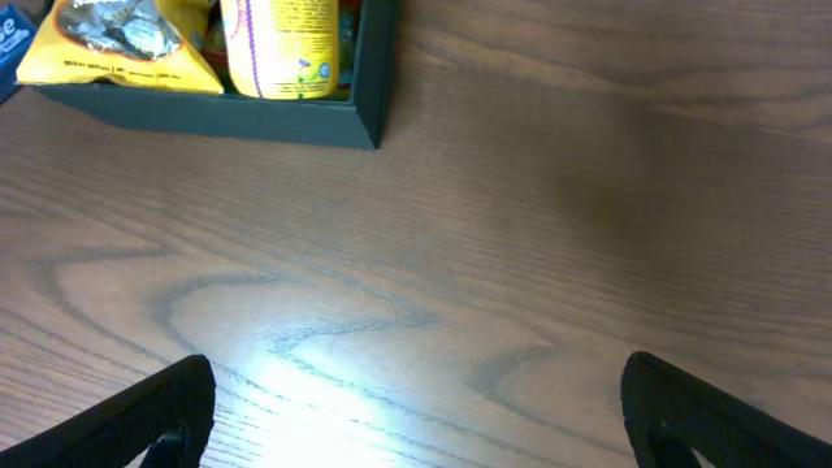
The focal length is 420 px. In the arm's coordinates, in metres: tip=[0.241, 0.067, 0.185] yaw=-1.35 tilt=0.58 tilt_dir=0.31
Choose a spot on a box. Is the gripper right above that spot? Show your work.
Box: pixel (316, 122)
Where the gripper would land: (430, 327)
Offset right in the image ≈ -0.068 m
Offset up in the image ≈ 0.124 m
Image right, in the arm's axes = (cos(yaw), sin(yaw)) = (cos(-1.35), sin(-1.35)) = (0.219, -0.976)
Image up, in the arm's axes = (-sin(yaw), cos(yaw)) = (0.976, 0.219)
Move = offset right * image right + offset up * image up = -0.068 * (0.219, -0.976) + 0.124 * (0.976, 0.219) = (0.106, 0.094) m
New position = tip + move = (0.241, 0.067) + (0.106, 0.094) = (0.347, 0.161) m
Length of the move = sqrt(0.106^2 + 0.094^2) = 0.142 m
Lined up (within 0.02 m)? 0.142 >= 0.02, so no
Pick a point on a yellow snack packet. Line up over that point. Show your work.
Yellow snack packet: pixel (125, 40)
Where the gripper would land: (430, 327)
Offset right in the image ≈ -0.174 m
Offset up in the image ≈ 0.165 m
Image right, in the arm's axes = (cos(yaw), sin(yaw)) = (cos(-1.35), sin(-1.35)) = (0.219, -0.976)
Image up, in the arm's axes = (-sin(yaw), cos(yaw)) = (0.976, 0.219)
Move = offset right * image right + offset up * image up = -0.174 * (0.219, -0.976) + 0.165 * (0.976, 0.219) = (0.123, 0.206) m
New position = tip + move = (0.241, 0.067) + (0.123, 0.206) = (0.364, 0.273) m
Length of the move = sqrt(0.123^2 + 0.206^2) = 0.240 m
Already lined up (within 0.02 m)? 0.240 >= 0.02, so no
